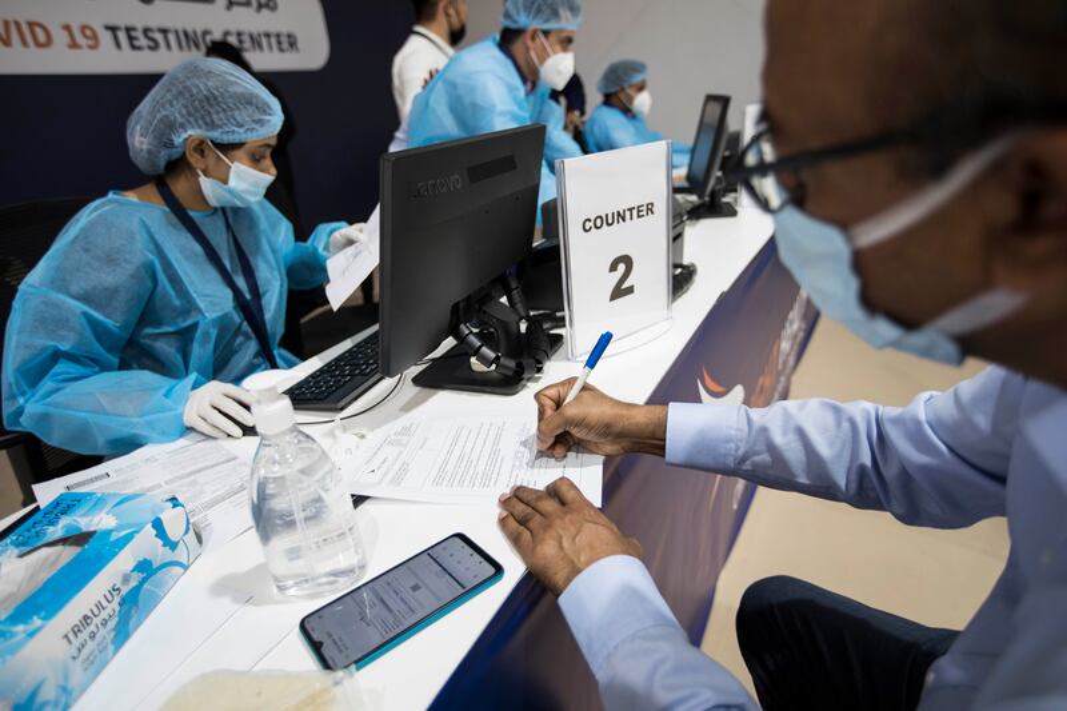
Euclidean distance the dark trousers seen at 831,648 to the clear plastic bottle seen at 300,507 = 54.8 cm.
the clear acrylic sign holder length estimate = 26.1 cm.
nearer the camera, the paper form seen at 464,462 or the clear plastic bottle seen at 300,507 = The clear plastic bottle.
